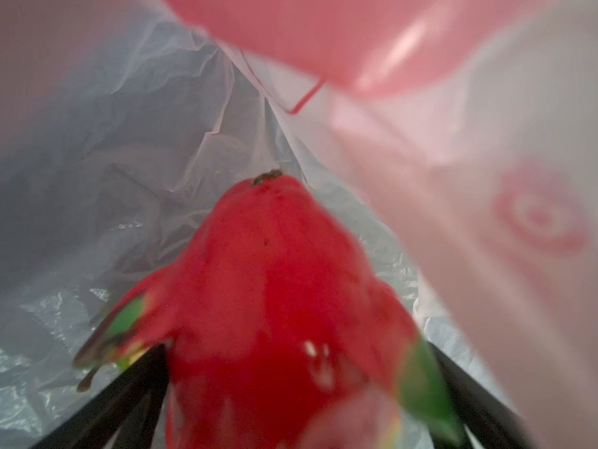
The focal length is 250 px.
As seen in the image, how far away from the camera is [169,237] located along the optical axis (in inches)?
7.08

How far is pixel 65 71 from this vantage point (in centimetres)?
15.5

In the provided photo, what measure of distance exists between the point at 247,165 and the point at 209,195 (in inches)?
1.70

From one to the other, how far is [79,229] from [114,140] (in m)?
0.059

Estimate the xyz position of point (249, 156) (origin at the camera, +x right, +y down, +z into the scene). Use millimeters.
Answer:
(-44, -57, 222)

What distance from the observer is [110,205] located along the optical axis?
6.39 inches

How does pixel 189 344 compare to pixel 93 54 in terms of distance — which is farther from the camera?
pixel 93 54

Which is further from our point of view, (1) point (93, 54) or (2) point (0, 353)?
(1) point (93, 54)

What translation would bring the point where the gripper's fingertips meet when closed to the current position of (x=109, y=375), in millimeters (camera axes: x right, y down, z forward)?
(-114, 38, 59)

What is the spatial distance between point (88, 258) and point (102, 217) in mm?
25

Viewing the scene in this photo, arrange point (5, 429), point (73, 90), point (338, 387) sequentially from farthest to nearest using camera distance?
point (73, 90), point (5, 429), point (338, 387)

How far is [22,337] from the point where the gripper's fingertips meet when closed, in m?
0.155

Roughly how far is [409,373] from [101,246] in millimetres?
181

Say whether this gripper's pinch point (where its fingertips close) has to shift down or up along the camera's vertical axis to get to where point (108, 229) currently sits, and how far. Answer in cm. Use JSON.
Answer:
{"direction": "up", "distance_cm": 4.6}

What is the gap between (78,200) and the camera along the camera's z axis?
0.154m

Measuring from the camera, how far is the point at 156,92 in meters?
0.186

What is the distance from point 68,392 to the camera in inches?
5.68

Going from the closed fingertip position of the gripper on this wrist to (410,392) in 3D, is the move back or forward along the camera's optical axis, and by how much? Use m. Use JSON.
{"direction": "back", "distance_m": 0.023}

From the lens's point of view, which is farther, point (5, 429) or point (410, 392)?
point (5, 429)

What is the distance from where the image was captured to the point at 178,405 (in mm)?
76

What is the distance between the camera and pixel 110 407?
6.5 cm

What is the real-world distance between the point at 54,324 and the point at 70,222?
5.6 centimetres

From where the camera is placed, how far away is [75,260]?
0.151 metres

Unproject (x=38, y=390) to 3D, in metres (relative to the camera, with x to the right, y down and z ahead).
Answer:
(-0.145, 0.086, 0.137)

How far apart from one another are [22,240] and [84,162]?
53 millimetres

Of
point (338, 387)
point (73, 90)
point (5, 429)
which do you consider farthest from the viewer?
point (73, 90)

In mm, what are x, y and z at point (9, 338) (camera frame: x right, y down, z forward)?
(-156, 58, 133)
